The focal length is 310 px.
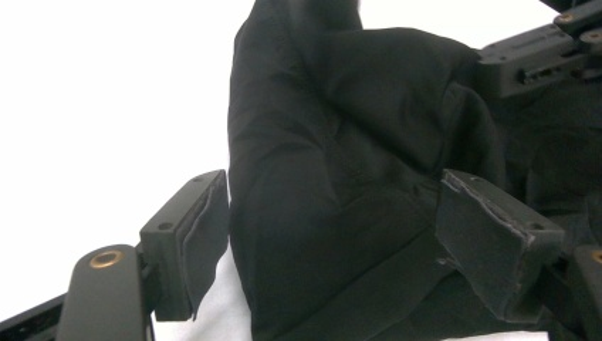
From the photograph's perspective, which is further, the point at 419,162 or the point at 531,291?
the point at 419,162

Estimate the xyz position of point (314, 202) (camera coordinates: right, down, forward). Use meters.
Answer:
(0.005, 0.012, 0.116)

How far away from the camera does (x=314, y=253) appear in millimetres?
107

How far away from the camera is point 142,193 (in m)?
0.14

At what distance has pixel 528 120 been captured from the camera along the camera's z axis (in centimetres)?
20.6

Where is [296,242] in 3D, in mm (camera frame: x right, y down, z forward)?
(-2, 25, 107)

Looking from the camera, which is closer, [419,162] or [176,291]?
[176,291]

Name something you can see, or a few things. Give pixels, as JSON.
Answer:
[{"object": "cloth", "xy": [320, 164]}]

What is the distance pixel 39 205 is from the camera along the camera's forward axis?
130mm

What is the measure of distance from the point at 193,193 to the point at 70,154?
0.351 ft

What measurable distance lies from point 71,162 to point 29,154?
0.02 m

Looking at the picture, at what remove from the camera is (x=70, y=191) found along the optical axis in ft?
0.45

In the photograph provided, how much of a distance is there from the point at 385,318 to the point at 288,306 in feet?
0.12

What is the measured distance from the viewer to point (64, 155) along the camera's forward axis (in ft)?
0.47

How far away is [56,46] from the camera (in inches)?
6.91

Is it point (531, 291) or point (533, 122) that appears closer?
point (531, 291)

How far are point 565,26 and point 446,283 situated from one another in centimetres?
14.5

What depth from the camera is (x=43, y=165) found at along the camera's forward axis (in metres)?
0.14
